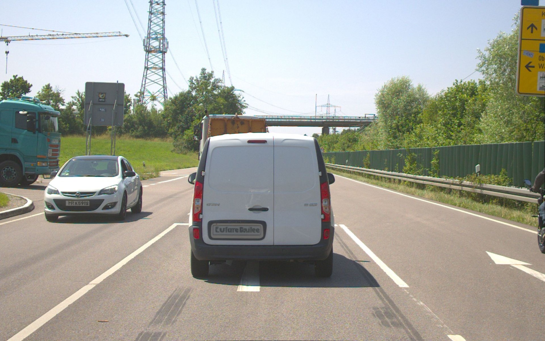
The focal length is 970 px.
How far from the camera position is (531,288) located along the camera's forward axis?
11313mm

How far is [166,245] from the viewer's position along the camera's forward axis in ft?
52.8

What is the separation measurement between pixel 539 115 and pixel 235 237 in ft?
79.4

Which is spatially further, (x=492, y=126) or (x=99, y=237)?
(x=492, y=126)

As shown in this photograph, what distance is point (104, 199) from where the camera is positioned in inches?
882

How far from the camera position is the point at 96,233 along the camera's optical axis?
60.5 ft

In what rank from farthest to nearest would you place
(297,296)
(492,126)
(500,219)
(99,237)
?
1. (492,126)
2. (500,219)
3. (99,237)
4. (297,296)

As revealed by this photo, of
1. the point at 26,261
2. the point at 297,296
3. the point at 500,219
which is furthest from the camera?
the point at 500,219

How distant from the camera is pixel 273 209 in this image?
445 inches

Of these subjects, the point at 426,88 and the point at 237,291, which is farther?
the point at 426,88

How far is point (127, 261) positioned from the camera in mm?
13617

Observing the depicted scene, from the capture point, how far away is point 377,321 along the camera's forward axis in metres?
8.96

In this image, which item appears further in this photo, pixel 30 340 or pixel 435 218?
pixel 435 218

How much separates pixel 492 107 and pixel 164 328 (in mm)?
38653

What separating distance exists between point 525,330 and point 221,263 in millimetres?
4255

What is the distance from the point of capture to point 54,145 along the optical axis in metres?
38.0

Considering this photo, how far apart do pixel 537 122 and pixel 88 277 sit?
28.5 m

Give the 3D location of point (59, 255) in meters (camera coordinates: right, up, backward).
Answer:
(-3.14, -1.31, -14.45)

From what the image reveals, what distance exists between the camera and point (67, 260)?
13808 mm

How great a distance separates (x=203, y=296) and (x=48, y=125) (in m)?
28.9

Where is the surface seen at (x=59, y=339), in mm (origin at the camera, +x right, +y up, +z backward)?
(-1725, -1400, -7950)

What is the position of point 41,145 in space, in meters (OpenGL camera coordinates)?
(-8.95, 0.85, -37.93)

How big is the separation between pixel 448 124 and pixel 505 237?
32.3m
